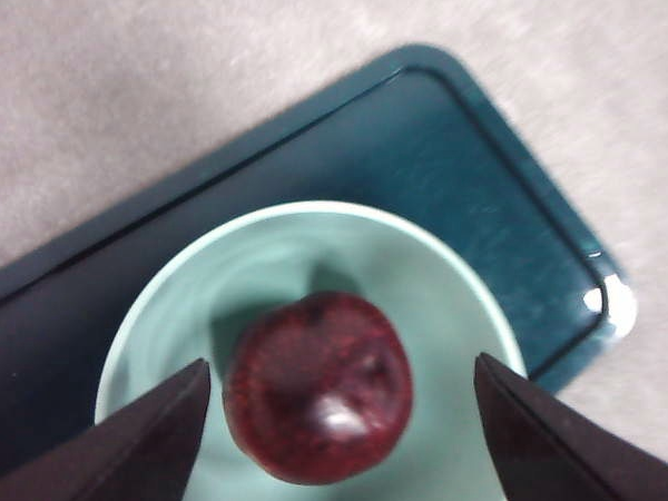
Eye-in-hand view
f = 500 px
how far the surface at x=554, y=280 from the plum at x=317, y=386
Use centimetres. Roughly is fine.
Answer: about 13 centimetres
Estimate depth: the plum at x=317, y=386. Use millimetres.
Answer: about 149 millimetres
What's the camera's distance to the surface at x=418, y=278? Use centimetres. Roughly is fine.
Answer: about 18 centimetres
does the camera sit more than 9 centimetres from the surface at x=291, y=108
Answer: yes
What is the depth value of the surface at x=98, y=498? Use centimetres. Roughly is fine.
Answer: about 8 centimetres
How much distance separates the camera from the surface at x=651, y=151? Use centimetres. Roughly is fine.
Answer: about 25 centimetres
